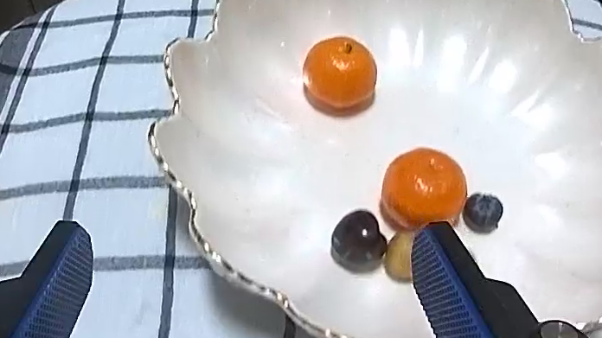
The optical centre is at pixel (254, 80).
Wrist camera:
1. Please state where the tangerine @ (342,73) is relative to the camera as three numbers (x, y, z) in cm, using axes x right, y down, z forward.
(5.4, -1.1, 31.3)
